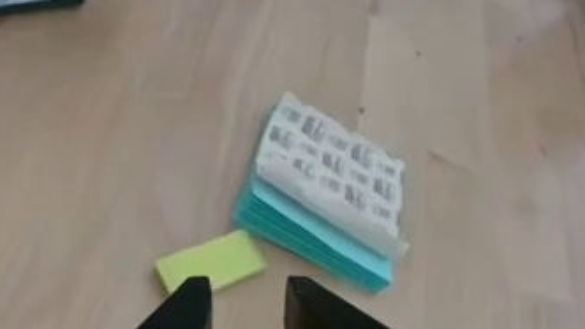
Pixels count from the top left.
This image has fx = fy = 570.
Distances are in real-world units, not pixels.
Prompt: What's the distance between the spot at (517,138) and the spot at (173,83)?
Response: 22.8 centimeters

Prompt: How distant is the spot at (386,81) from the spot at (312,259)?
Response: 14.7 centimeters

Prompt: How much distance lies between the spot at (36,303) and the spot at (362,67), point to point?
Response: 23.9 centimeters

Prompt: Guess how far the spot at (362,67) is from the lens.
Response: 35.8 centimeters

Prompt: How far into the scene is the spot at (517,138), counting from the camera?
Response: 39.0 centimeters

